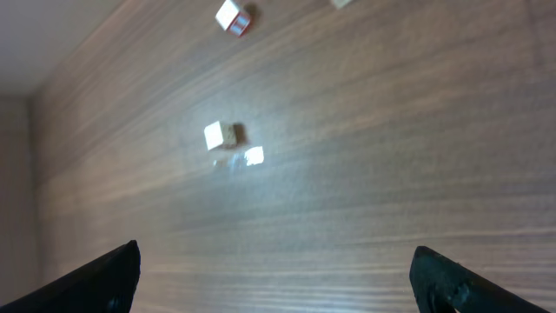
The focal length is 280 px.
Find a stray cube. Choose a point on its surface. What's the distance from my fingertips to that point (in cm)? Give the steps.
Where the fingertips would meet: at (274, 259), depth ≈ 9.5 cm
Stray cube: at (221, 138), depth ≈ 37.5 cm
Ahead = object depth − fingertip depth = 37.5 − 9.5 = 28.0 cm
Right of the fingertips ≈ -7.2 cm
Down from the fingertips ≈ -5.8 cm
Total distance = √(ahead² + right² + down²) = √(28.0² + (-7.2)² + (-5.8)²) = 29.5 cm
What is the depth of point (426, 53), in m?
0.272
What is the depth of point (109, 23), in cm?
59.0
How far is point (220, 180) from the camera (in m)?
0.416
